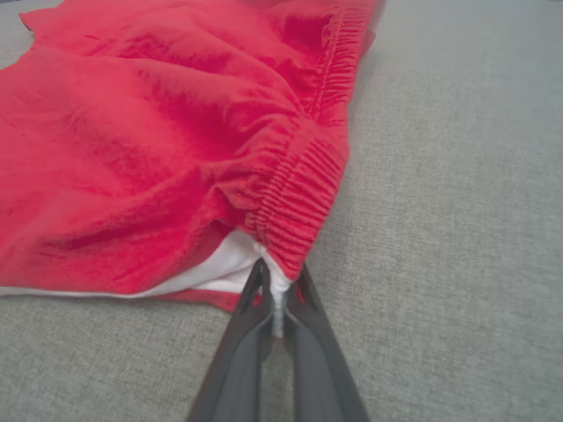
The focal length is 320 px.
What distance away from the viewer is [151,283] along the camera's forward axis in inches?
4.32

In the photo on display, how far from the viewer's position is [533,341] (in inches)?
3.84

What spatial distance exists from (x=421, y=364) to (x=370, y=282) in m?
0.029

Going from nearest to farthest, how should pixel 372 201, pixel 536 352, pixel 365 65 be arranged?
pixel 536 352 → pixel 372 201 → pixel 365 65

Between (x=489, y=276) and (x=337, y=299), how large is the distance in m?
0.054

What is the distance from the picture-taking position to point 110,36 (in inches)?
8.10

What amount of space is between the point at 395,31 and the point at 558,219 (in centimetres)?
16.5

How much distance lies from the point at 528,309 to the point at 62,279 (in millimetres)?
163

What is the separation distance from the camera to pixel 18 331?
11.4cm

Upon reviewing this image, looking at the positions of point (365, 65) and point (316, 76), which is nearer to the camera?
point (316, 76)

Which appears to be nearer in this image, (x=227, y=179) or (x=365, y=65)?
(x=227, y=179)

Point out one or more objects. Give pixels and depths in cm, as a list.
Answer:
- elastic waistband [305,198]: 9.5 cm
- red shorts [108,147]: 14.1 cm

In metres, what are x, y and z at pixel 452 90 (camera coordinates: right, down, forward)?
(0.094, -0.066, 0.174)

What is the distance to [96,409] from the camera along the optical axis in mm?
99

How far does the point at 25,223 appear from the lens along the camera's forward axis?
12.6cm

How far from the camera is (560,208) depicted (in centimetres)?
12.6

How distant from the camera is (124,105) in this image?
15.3 cm

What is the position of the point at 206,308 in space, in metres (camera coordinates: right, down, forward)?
(-0.026, 0.034, 0.110)
